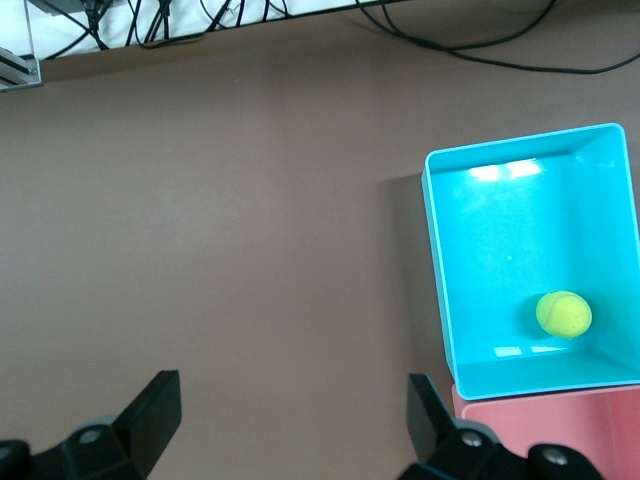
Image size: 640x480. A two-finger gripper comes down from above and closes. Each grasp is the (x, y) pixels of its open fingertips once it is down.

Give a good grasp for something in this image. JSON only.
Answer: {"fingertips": [[549, 341], [571, 284]]}

